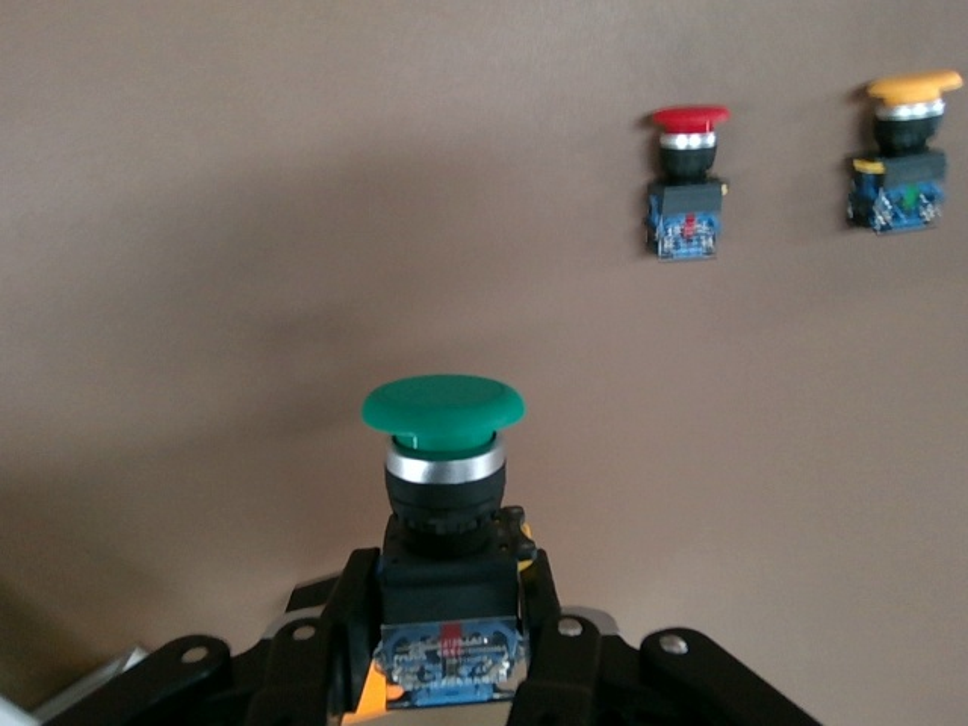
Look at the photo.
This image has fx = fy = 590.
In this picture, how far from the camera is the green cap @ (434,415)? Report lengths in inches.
I'd say 5.1 inches.

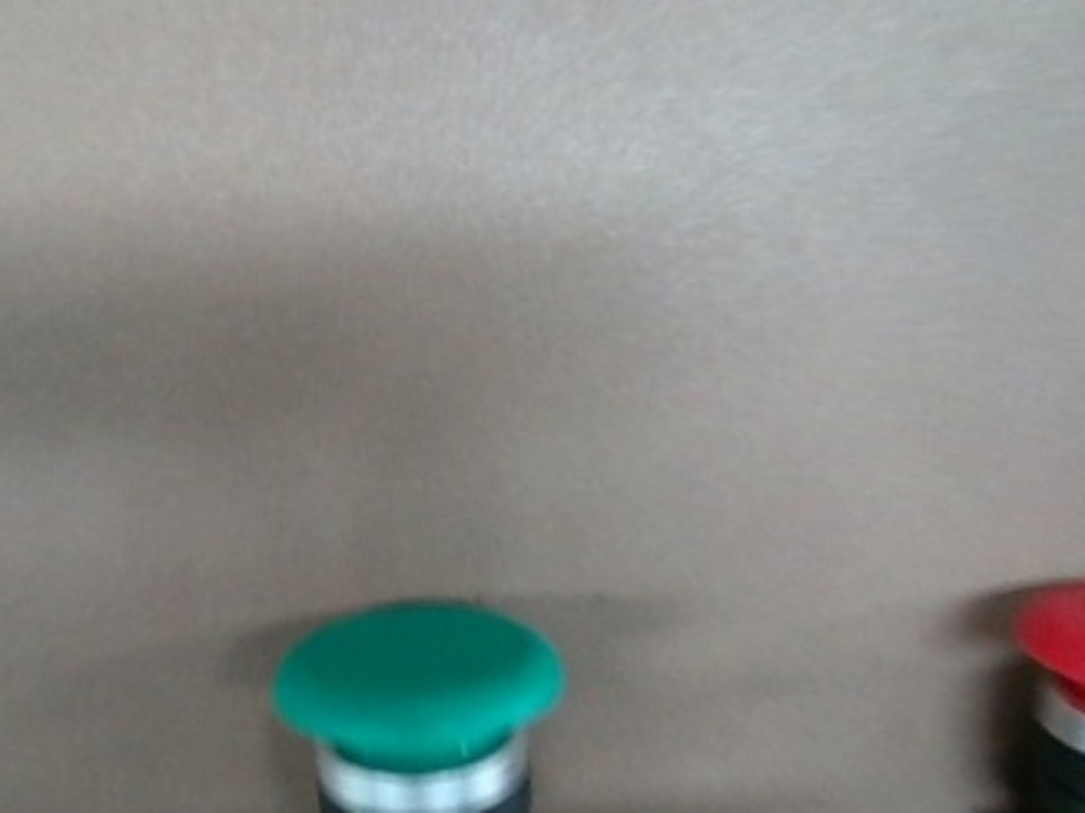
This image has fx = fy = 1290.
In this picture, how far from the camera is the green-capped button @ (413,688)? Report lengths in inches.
I'd say 6.5 inches.

